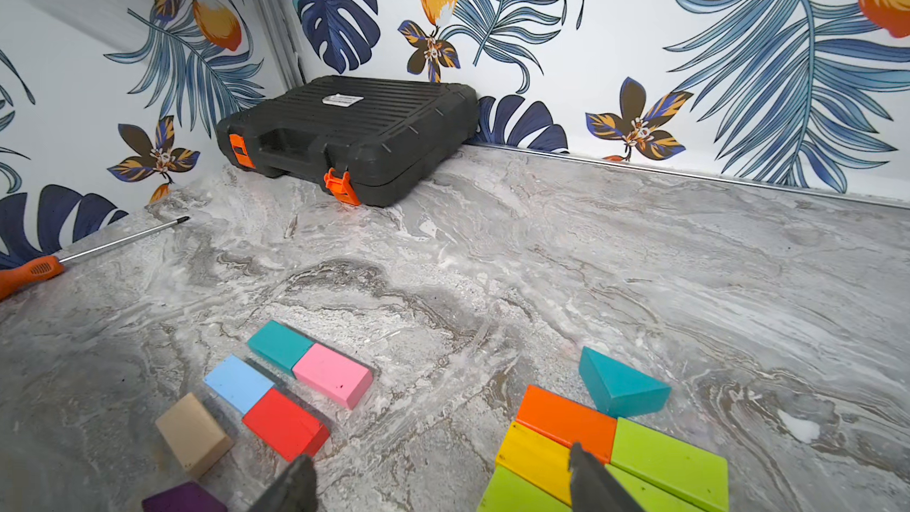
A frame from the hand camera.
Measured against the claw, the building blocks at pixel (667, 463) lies right.
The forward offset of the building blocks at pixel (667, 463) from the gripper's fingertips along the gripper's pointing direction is 8 cm.
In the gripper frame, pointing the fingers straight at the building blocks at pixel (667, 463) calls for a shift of 13 cm to the right and 11 cm down.
